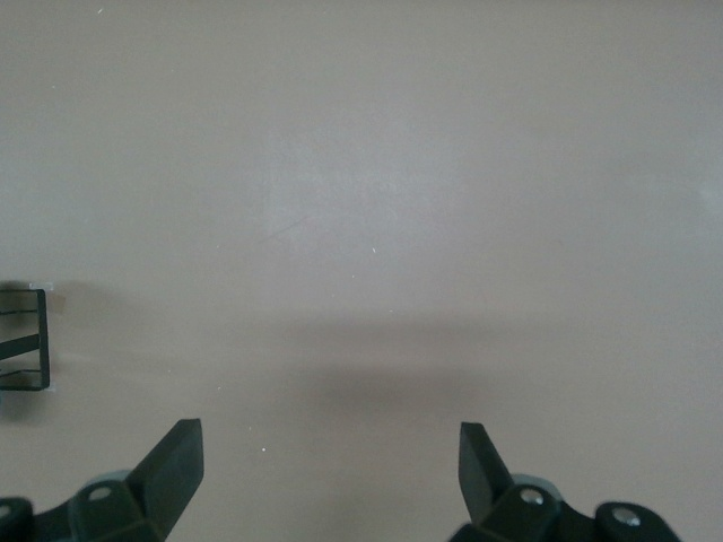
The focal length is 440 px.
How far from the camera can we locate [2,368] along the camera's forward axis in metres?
0.563

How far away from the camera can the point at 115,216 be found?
21.78 inches

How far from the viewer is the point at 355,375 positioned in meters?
0.562

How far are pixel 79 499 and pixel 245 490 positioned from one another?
0.527 meters

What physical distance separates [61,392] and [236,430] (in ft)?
0.777

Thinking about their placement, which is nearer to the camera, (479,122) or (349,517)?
(479,122)

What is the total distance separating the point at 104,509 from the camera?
10.2cm

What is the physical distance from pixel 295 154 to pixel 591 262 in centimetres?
39.6

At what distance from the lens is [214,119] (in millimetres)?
543

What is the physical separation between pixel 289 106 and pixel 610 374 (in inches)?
20.86

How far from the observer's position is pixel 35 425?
57.3 centimetres

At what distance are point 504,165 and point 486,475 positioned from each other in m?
0.486

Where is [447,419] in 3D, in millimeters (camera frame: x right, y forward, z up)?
(108, 564, -190)

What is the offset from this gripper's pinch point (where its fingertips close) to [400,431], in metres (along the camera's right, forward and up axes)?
(0.058, 0.403, -0.147)

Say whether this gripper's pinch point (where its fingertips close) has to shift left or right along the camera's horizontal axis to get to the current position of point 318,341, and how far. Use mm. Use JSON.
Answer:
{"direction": "left", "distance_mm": 48}

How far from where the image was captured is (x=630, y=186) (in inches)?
21.30

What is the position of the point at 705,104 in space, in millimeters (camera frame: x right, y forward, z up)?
(420, 533, 207)

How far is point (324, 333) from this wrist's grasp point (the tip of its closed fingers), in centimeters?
39.8

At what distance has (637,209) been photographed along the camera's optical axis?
543 millimetres

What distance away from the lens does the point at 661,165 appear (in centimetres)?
53.9

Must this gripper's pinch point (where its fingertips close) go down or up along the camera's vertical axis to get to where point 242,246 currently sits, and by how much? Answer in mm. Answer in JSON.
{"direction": "up", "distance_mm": 93}

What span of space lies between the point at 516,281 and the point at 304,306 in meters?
0.270

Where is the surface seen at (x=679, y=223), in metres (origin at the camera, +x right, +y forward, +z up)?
(0.395, 0.543, 0.062)
